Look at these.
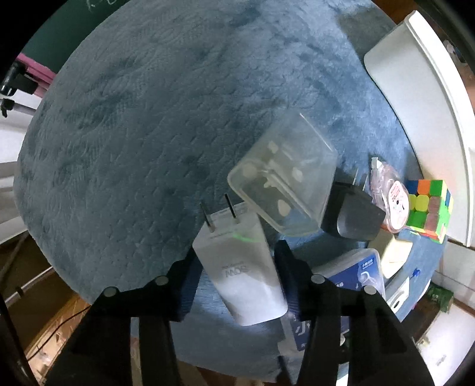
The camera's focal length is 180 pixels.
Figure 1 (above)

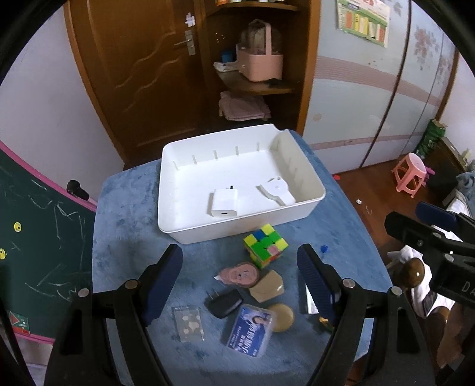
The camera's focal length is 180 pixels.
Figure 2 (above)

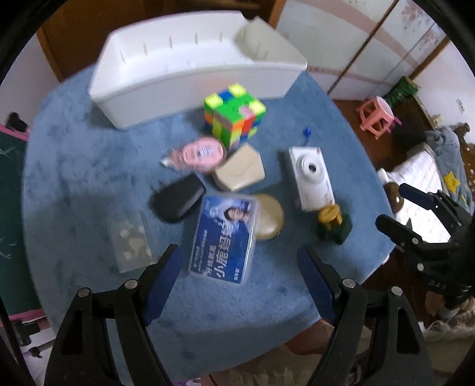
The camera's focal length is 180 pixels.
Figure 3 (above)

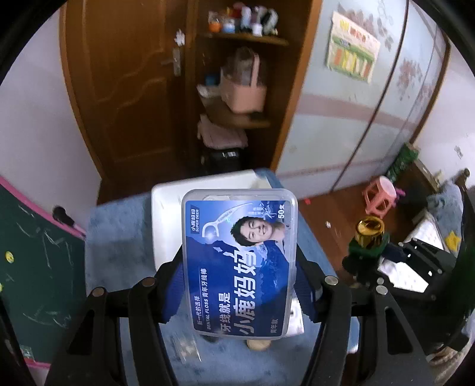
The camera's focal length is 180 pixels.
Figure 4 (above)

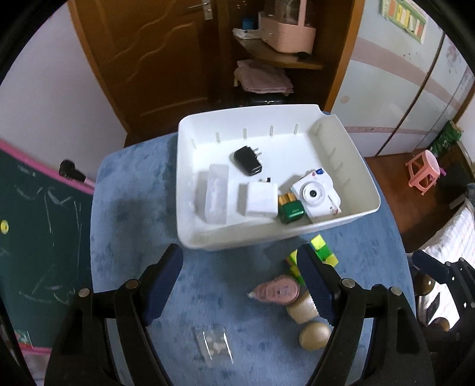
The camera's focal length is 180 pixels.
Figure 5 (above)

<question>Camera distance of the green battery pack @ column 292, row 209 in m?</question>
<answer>0.276</answer>
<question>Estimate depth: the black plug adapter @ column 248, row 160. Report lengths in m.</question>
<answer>0.336</answer>
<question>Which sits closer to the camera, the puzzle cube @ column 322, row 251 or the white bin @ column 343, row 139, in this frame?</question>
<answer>puzzle cube</answer>
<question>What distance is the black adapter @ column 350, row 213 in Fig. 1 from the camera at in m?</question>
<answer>0.108</answer>
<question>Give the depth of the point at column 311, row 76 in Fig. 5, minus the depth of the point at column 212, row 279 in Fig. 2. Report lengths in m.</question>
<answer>0.339</answer>
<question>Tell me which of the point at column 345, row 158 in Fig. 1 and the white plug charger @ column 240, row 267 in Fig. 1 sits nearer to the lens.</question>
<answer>white plug charger @ column 240, row 267 in Fig. 1</answer>
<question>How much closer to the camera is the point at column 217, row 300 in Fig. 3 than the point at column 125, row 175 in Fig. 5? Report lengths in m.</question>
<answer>0.171</answer>
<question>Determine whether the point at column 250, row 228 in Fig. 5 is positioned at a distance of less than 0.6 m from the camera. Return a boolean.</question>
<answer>True</answer>
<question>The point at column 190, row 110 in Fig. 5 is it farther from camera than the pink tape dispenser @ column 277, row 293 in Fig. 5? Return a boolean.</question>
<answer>True</answer>
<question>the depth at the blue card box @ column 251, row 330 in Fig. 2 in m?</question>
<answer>0.227</answer>
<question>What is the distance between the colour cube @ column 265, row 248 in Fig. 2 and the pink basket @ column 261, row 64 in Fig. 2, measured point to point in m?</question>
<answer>0.784</answer>
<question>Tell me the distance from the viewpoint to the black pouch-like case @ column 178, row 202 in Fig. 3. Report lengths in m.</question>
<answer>0.187</answer>
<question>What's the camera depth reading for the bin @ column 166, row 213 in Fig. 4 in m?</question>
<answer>0.492</answer>
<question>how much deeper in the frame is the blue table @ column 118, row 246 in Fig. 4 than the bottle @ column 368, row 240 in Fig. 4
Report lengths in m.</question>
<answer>0.271</answer>
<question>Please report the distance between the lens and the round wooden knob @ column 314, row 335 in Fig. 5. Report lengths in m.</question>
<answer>0.206</answer>
